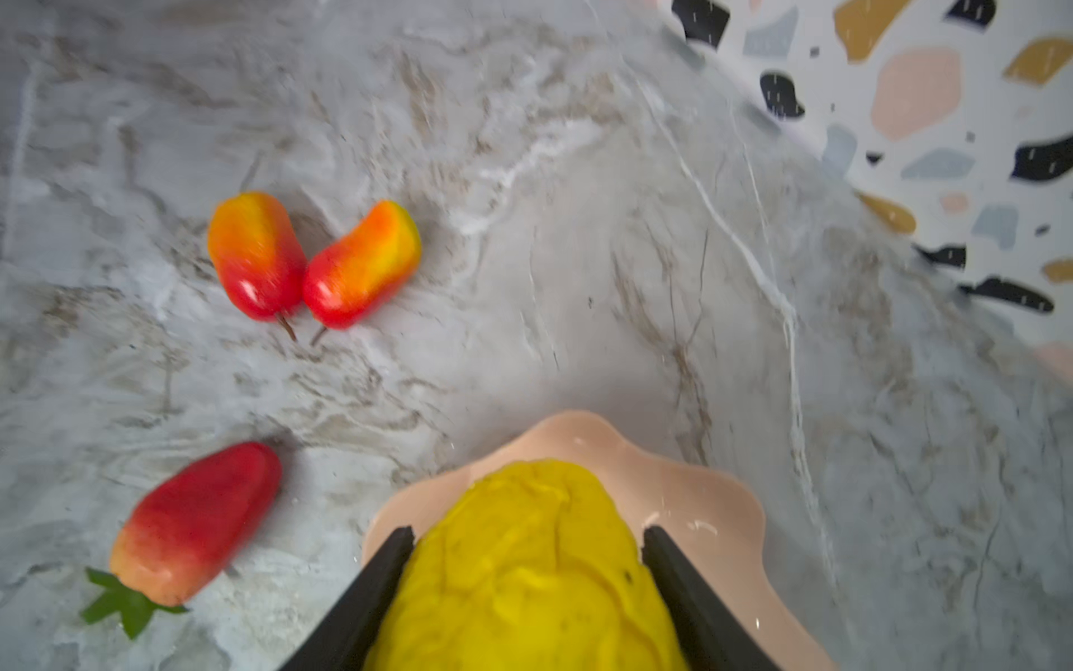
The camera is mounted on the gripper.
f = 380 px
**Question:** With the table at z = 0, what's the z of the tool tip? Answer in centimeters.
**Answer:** 15.6 centimeters

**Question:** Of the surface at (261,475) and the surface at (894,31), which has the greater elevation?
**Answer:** The surface at (894,31)

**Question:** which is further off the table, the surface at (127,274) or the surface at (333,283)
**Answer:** The surface at (333,283)

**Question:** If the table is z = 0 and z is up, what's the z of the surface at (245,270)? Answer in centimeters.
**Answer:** 4.0 centimeters

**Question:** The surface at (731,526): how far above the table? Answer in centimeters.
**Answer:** 5.7 centimeters

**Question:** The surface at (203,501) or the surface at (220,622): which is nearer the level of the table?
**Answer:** The surface at (220,622)

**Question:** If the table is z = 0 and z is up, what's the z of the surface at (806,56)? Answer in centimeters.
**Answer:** 3.1 centimeters

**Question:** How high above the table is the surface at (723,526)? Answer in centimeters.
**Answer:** 5.4 centimeters

